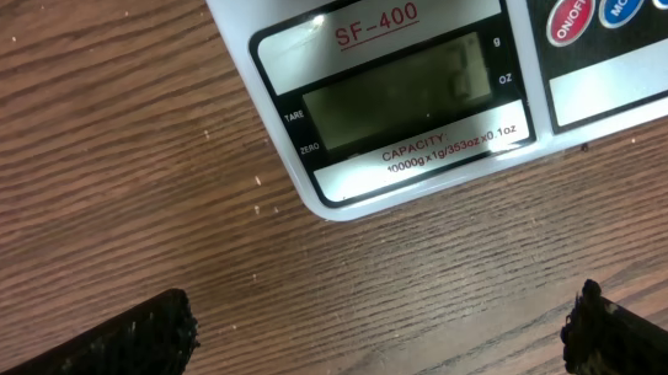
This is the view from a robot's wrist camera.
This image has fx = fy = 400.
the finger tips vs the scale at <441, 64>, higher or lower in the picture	Lower.
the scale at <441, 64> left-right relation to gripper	Right.
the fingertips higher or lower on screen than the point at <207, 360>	Higher.
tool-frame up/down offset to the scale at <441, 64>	Up: 5 centimetres.
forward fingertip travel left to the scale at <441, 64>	4 centimetres.
